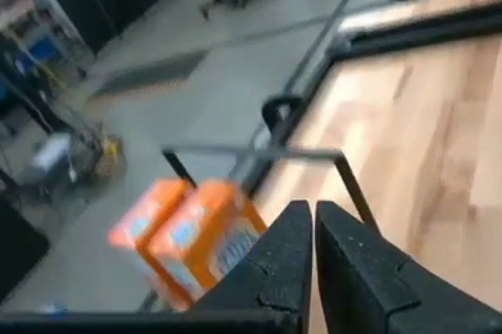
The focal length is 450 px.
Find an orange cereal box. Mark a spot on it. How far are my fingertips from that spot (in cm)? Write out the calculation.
Where the fingertips would meet: pixel (313, 219), depth: about 11.0 cm
Orange cereal box: pixel (210, 233), depth: about 32.7 cm
Ahead = object depth - fingertip depth = 32.7 - 11.0 = 21.7 cm
Right of the fingertips: about -5.5 cm
Down from the fingertips: about 4.8 cm
Straight-line distance = sqrt(ahead^2 + right^2 + down^2) = sqrt(21.7^2 + (-5.5)^2 + 4.8^2) = 22.9 cm
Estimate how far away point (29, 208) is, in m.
3.046
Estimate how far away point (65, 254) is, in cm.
240.2
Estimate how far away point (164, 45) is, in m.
4.659
